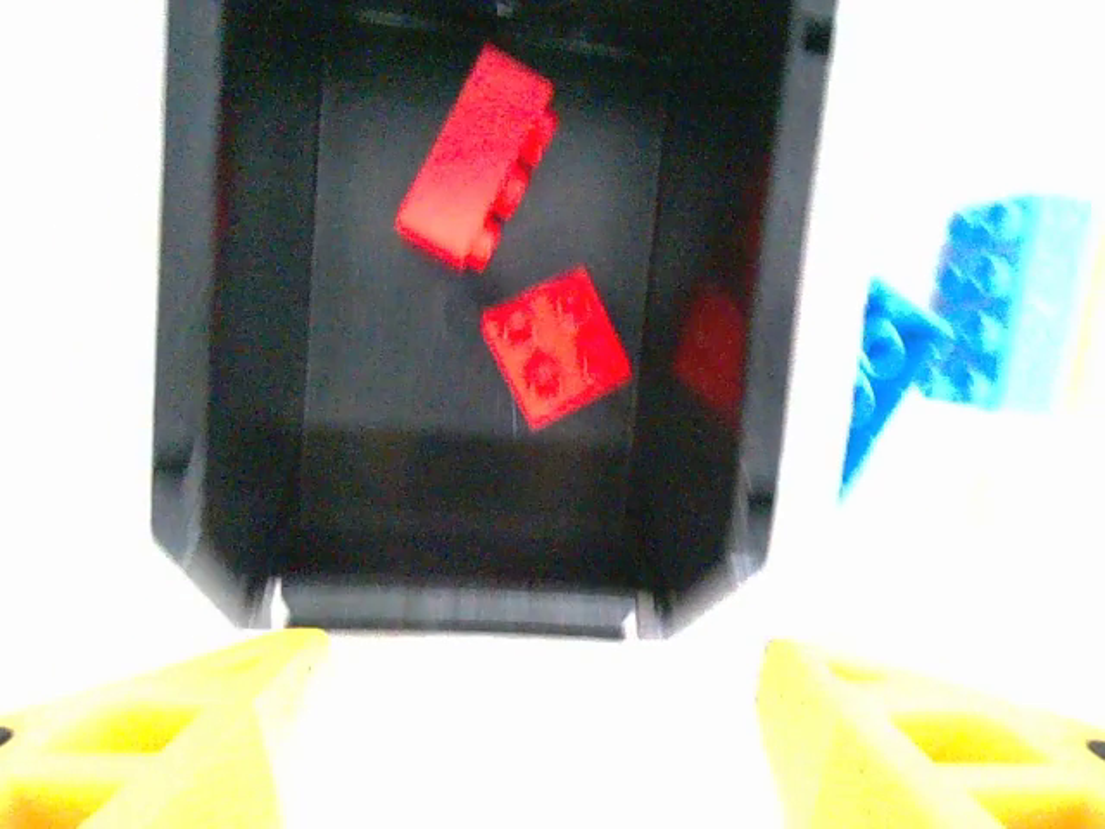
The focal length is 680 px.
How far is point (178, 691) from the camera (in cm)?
7.2
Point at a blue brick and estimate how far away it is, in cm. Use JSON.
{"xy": [1010, 263], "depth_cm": 19.0}
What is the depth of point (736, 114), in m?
0.148
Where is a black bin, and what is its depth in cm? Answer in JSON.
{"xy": [351, 461], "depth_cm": 20.2}
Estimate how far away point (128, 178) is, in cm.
18.7
